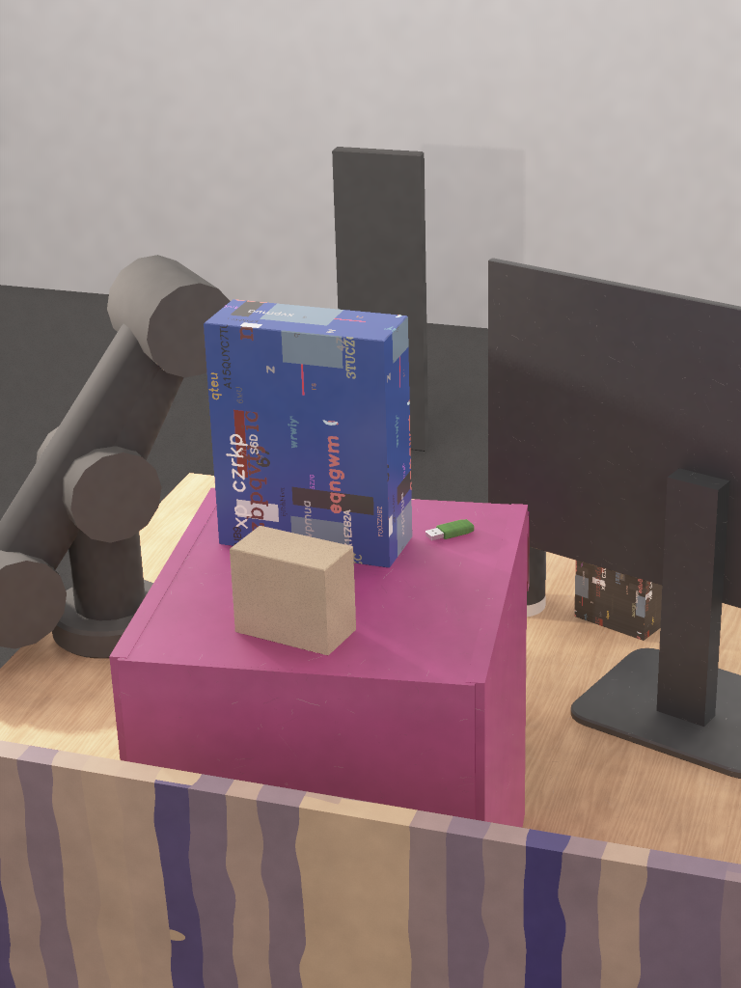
**Question:** Tell me the distance from the viewpoint to the box at (312,425).
A) 2.12 m B) 1.51 m C) 2.98 m
**Answer:** B

**Question:** Check whether the distance from the camera to the USB stick at (451,530) is below 0.6 m.
A) No B) Yes
**Answer:** A

**Question:** Any idea how far the box at (312,425) is from the spot at pixel (336,742)?
A) 0.84 m B) 0.57 m C) 0.26 m D) 0.39 m
**Answer:** C

**Question:** depth from camera for the spot at pixel (396,624)
A) 0.48 m B) 0.84 m C) 0.28 m D) 1.46 m
**Answer:** D

